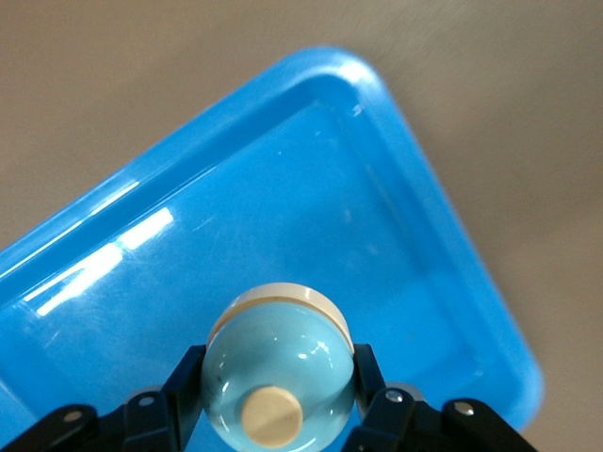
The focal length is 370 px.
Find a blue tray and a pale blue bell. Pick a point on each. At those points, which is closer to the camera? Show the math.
Blue tray: at (442, 283), depth: about 23.0 cm
Pale blue bell: at (279, 362), depth: about 11.7 cm
Comparison: 11.7 < 23.0
Closer to the camera: pale blue bell
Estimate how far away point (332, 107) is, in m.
0.21
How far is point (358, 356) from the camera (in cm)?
14.1
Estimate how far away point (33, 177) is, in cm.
22.4
